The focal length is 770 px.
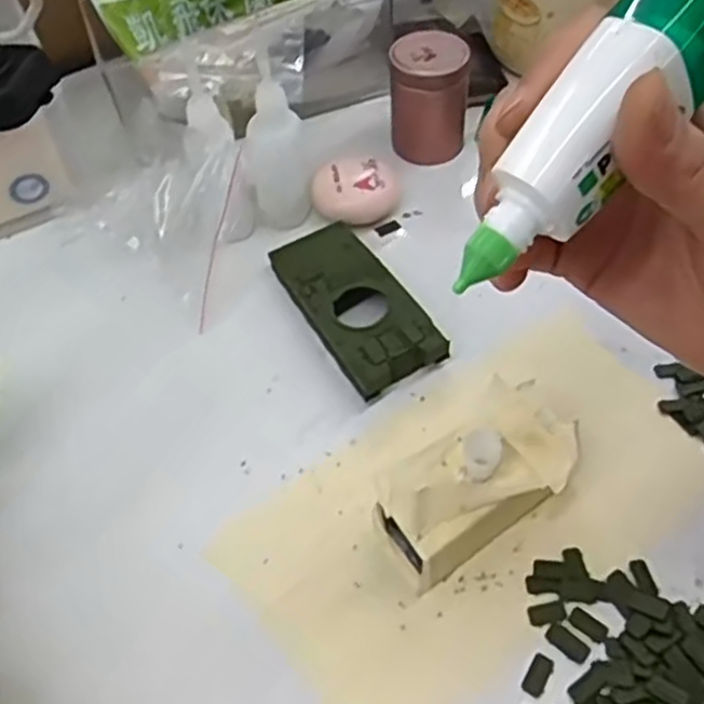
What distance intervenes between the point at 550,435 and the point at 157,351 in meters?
0.20

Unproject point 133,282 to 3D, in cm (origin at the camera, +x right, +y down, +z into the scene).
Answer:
(-11.6, -3.8, 41.2)

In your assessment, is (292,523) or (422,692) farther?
(292,523)

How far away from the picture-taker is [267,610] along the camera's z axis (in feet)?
1.02

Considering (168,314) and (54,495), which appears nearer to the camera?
(54,495)

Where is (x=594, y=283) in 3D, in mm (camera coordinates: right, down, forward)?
(81, -23, 252)

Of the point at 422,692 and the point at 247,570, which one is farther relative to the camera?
the point at 247,570

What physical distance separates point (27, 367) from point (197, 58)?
0.19m

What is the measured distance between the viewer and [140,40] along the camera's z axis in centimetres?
46.3

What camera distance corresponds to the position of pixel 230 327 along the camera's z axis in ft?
1.28

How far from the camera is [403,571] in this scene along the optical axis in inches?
12.33

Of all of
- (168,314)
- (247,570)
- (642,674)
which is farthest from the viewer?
(168,314)

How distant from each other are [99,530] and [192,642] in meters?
0.07

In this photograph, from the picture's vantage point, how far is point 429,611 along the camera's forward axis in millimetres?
305

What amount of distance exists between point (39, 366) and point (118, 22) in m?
0.22

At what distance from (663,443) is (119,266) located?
288 mm

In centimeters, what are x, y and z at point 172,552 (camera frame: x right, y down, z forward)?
(-7.3, 8.0, 32.5)

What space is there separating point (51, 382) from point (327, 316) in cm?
14.5

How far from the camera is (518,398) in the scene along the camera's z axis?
1.039ft

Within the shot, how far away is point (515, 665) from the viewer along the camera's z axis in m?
0.29

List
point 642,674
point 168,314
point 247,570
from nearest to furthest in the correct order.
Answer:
point 642,674, point 247,570, point 168,314

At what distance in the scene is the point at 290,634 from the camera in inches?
12.02

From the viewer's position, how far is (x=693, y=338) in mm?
233
